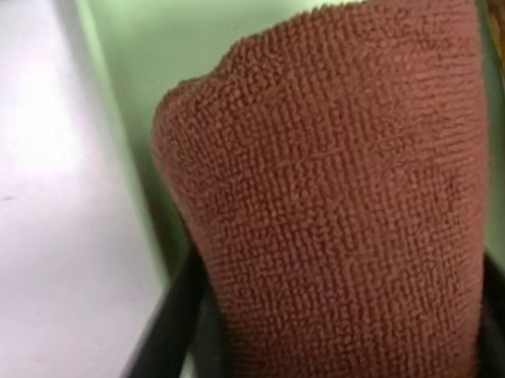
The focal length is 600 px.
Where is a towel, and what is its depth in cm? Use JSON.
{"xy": [321, 141], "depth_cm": 9.3}
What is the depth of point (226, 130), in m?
0.10
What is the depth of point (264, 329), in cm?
10.4
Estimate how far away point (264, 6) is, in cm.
14.3
